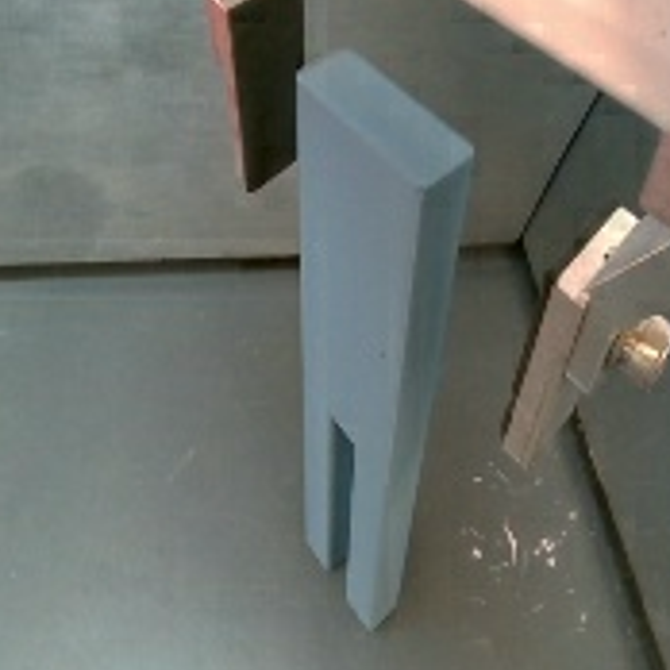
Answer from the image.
distance camera to the point at (x=267, y=59):
5.4 inches.
nearest pick (the point at (x=229, y=275), the point at (x=194, y=502)):
The point at (x=194, y=502).
viewer distance to the point at (x=244, y=140):
5.7 inches.
Distance (the point at (x=267, y=59), the point at (x=290, y=336)):
6.6 inches.
